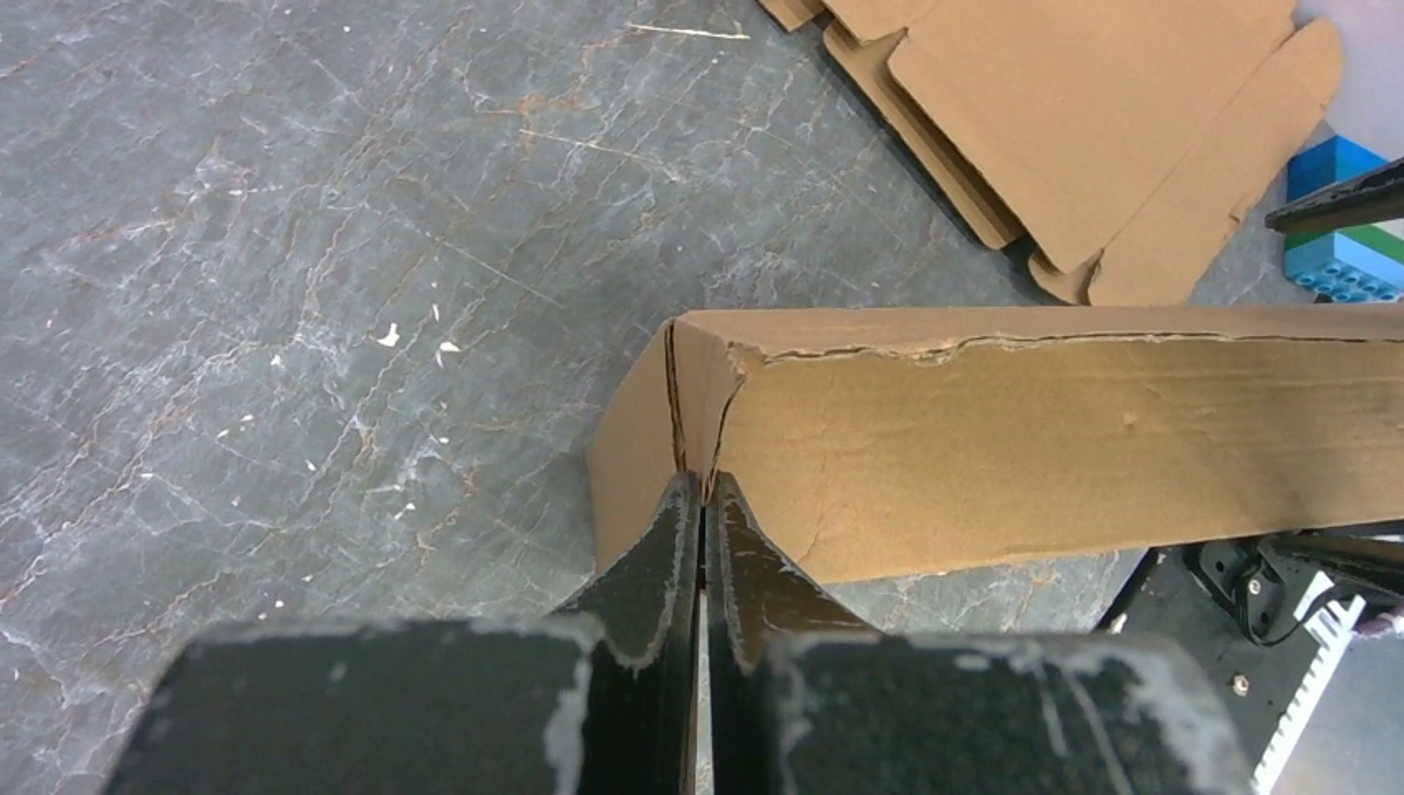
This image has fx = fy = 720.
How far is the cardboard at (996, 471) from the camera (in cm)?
18.9
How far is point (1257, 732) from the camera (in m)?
0.39
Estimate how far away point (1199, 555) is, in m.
0.40
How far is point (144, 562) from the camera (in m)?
0.28
